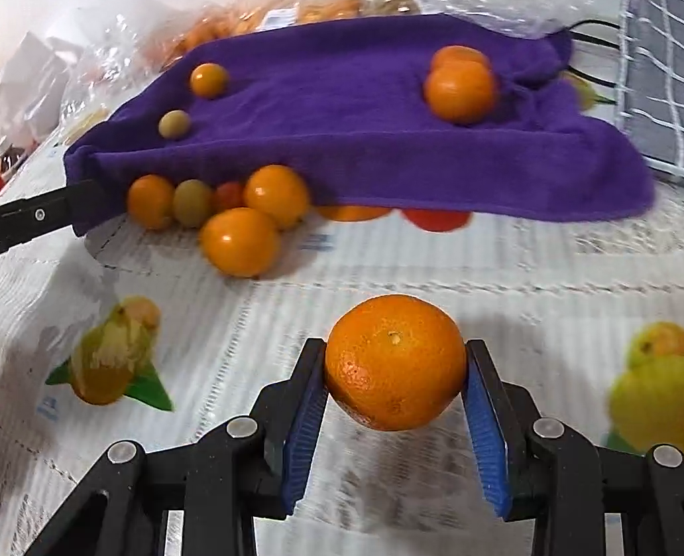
1. The spot at pixel <569, 326> and the spot at pixel <478, 541>: which one is nearer to the camera? Reply in plain English.
The spot at pixel <478, 541> is in front.
2. depth check: the spot at pixel <311, 58> vs the spot at pixel <638, 216>, which is farther
Reply in plain English.
the spot at pixel <311, 58>
3. Calculate the distance from the spot at pixel <119, 393> to the spot at pixel <569, 326>. Round it. Reply in plain English.
That's roughly 20cm.
4. Estimate, in the real 3D scene, the distance from the spot at pixel <638, 216> to the spot at pixel <294, 256>. Round it. Reply in plain English.
That's roughly 17cm.
5. i need the depth for the spot at pixel <119, 393>
Round it. Reply in plain English.
16cm.
